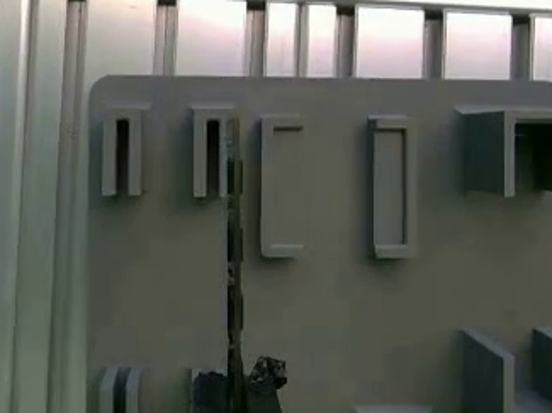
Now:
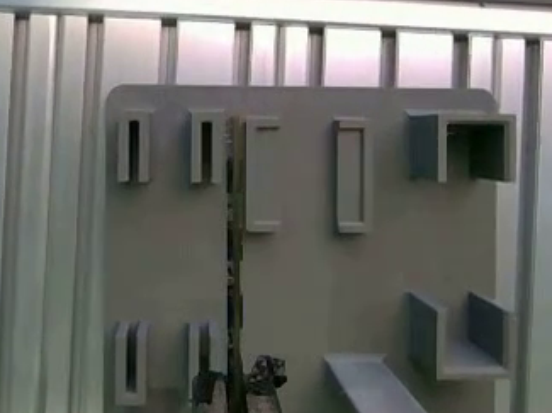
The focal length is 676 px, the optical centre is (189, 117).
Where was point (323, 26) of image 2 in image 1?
[354, 5]
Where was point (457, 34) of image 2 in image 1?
[517, 15]
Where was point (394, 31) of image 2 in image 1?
[441, 11]
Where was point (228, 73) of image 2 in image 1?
[238, 62]
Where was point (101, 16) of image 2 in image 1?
out of view
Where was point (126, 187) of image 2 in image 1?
[113, 202]
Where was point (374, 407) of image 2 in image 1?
out of view
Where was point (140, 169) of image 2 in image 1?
[130, 179]
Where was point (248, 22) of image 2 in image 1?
[263, 0]
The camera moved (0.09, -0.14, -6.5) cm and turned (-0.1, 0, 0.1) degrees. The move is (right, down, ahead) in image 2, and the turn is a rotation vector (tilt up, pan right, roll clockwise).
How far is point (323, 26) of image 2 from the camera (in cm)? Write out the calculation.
Same point in image 1: (354, 5)
Lens distortion: small
With the camera's turn undone = (354, 5) rotated by (0.1, 0, -0.1) degrees = (354, 3)
Shift in x = 354 - 323 = 31 px
Pixels from centre = 354 - 189 = 165 px
Depth = (focal length × move right - pixels from centre × move ahead) / shift = (676 × 0.09 - 165 × (-6.5)) / 31 = (60.84 - (-1072.5)) / 31 = 1133.34 / 31 = 36.6 cm
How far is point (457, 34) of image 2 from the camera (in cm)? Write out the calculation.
Same point in image 1: (517, 15)
Lens distortion: small
With the camera's turn undone = (517, 15) rotated by (0.1, 0, -0.1) degrees = (517, 13)
Shift in x = 517 - 457 = 60 px
Pixels from centre = 517 - 189 = 328 px
Depth = (focal length × move right - pixels from centre × move ahead) / shift = (676 × 0.09 - 328 × (-6.5)) / 60 = (60.84 - (-2132)) / 60 = 2192.84 / 60 = 36.5 cm
